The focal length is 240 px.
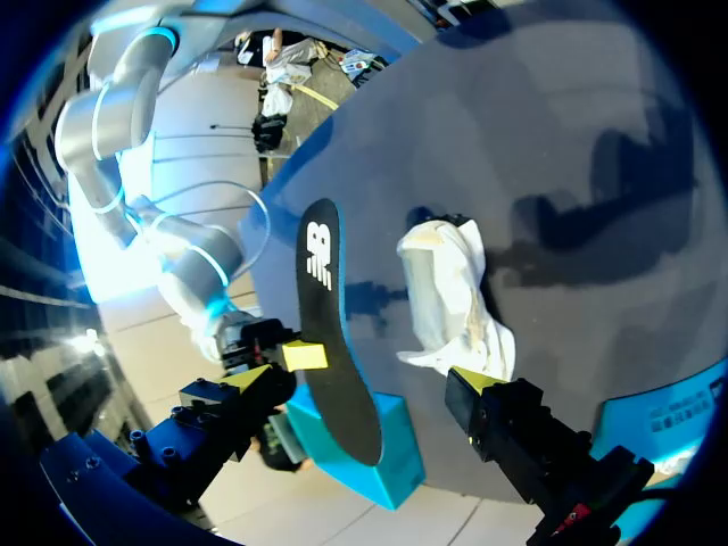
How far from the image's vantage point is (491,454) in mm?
53

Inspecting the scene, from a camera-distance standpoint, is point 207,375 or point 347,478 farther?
point 207,375

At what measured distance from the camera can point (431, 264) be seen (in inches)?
12.08

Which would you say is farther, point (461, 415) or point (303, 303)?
point (303, 303)

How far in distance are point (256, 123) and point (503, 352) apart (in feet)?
8.583

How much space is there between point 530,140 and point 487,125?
0.066 metres

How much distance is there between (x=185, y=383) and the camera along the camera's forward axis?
1.644 meters

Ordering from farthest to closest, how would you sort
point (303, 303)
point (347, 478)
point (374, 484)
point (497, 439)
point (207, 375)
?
1. point (207, 375)
2. point (347, 478)
3. point (374, 484)
4. point (303, 303)
5. point (497, 439)

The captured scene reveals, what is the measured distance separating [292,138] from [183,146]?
3.578 ft

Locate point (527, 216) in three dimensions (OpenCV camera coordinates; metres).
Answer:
(0.213, -0.080, 0.250)

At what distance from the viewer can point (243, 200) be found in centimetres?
201.7

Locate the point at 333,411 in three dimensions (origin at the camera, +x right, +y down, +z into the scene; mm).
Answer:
(-28, 131, 211)

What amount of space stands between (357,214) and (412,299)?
9.05 inches

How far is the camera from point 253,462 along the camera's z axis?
1.676m

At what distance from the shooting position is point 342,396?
0.197 metres

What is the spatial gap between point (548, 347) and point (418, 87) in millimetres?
451

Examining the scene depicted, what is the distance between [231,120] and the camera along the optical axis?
180.9cm

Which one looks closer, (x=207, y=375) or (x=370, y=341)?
(x=370, y=341)

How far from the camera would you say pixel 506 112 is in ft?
0.735

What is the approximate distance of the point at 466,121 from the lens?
0.269 metres

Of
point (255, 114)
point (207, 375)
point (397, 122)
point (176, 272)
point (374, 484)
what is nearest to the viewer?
point (176, 272)

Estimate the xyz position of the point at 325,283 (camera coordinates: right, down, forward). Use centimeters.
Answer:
(-2.9, 0.4, 19.2)

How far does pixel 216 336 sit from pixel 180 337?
6.351ft
